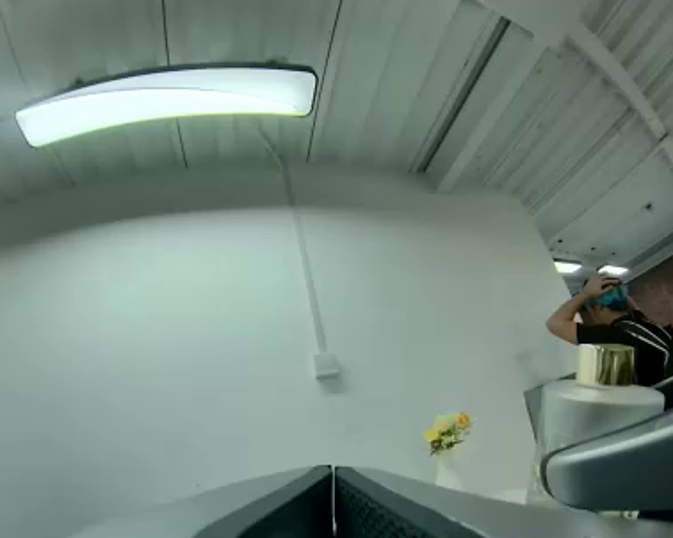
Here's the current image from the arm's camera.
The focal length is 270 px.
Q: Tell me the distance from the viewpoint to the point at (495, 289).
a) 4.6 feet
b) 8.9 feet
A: a) 4.6 feet
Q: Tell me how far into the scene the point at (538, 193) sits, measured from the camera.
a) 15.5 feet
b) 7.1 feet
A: b) 7.1 feet
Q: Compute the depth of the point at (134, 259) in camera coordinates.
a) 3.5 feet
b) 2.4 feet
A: a) 3.5 feet
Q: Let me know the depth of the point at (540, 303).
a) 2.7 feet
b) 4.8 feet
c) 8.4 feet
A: b) 4.8 feet
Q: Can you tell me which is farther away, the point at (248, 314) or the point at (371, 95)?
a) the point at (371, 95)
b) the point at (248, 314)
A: a) the point at (371, 95)
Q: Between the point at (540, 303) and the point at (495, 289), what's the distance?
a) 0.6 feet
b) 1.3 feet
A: b) 1.3 feet
